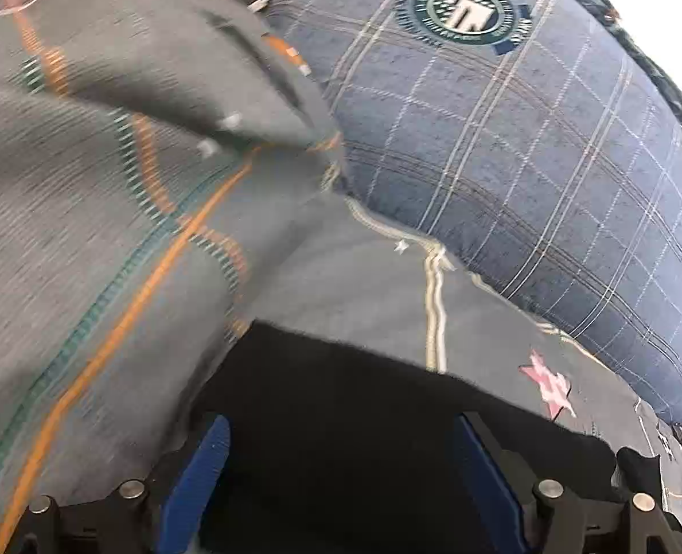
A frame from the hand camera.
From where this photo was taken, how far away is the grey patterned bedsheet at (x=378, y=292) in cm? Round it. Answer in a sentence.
From where the picture was taken, the grey patterned bedsheet at (x=378, y=292) is about 28 cm away.
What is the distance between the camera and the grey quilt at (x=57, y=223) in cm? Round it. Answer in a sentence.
The range from the camera to the grey quilt at (x=57, y=223) is 9 cm.
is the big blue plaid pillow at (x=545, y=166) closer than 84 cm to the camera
yes
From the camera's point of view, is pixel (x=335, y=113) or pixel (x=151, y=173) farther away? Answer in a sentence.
Comparing pixel (x=335, y=113) and pixel (x=151, y=173), the more distant object is pixel (x=335, y=113).
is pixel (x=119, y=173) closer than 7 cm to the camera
no
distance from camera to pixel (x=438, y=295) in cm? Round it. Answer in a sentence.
Pixel (x=438, y=295) sits 32 cm from the camera.
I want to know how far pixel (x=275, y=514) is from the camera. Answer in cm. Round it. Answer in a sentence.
Seen from the camera, pixel (x=275, y=514) lies at a depth of 13 cm.
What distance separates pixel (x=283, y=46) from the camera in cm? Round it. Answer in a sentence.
Along the camera's viewing axis, pixel (x=283, y=46) is 28 cm out.
